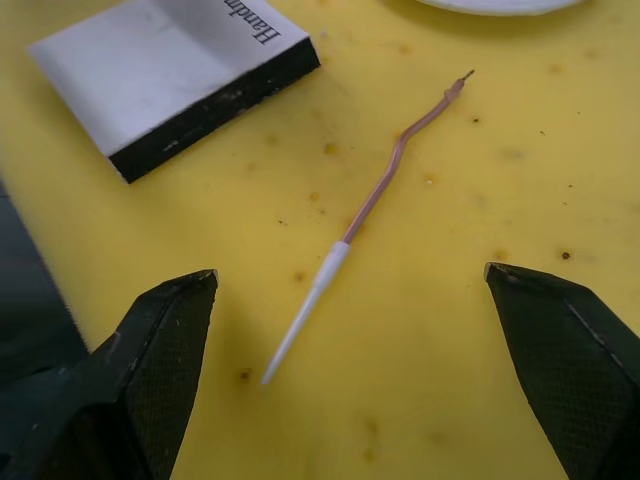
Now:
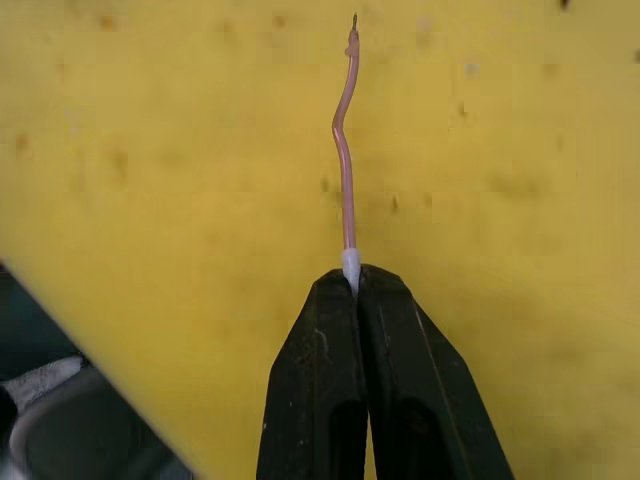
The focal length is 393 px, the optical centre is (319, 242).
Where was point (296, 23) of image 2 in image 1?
[583, 256]
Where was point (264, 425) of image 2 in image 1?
on the gripper
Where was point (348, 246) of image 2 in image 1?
moved
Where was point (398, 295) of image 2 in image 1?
on the gripper
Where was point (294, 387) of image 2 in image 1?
on the gripper
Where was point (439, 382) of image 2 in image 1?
on the gripper
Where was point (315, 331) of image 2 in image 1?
on the gripper
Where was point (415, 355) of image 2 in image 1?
on the gripper
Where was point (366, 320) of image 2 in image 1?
on the gripper
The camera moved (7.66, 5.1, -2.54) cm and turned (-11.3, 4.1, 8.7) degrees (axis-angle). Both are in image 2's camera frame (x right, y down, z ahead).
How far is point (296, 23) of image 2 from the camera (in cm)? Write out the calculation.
In image 1: (583, 256)
Lens distortion: small
Without the rotation = (583, 256) rotated by (11.3, -4.1, -8.7) degrees = (543, 142)
Disparity in x = 543 - 296 = 247 px
Pixels from centre = 543 - 319 = 224 px
Depth = (focal length * move right - pixels from centre * move ahead) / disparity = (393 * 7.66 - 224 * (-2.54)) / 247 = (3010.38 - (-568.96)) / 247 = 3579.34 / 247 = 14.5 cm
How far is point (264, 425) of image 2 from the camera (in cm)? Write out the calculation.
In image 1: it moves with the camera, so can't triangulate
Estimated depth: about 6.0 cm
